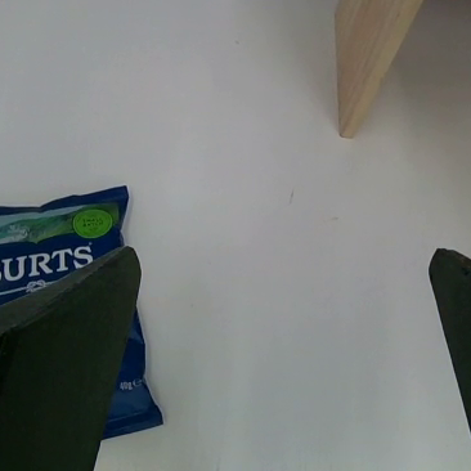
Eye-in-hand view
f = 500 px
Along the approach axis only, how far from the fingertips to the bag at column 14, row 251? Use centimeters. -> 12.9
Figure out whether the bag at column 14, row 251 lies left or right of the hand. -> left
